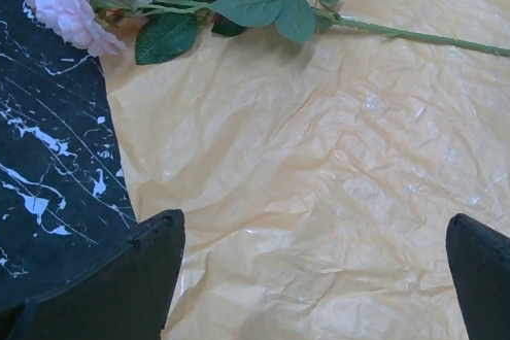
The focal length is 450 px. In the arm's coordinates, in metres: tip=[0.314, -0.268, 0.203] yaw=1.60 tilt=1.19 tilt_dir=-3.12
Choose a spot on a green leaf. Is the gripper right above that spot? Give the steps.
Green leaf: pixel (169, 33)
Where the gripper would land: (310, 270)
Error right in the picture ≈ -0.118 m
Error up in the picture ≈ 0.189 m
Picture right, in the arm's axes = (cos(yaw), sin(yaw)) = (cos(1.60), sin(1.60)) = (-0.029, 1.000)
Picture up, in the arm's axes = (-sin(yaw), cos(yaw)) = (-1.000, -0.029)
Move = error right * picture right + error up * picture up = -0.118 * (-0.029, 1.000) + 0.189 * (-1.000, -0.029) = (-0.186, -0.123) m
Goal = tip + move = (0.314, -0.268) + (-0.186, -0.123) = (0.128, -0.391) m
Length of the move = sqrt((-0.186)^2 + (-0.123)^2) = 0.223 m
Lined up (within 0.02 m)? 0.223 >= 0.02, so no
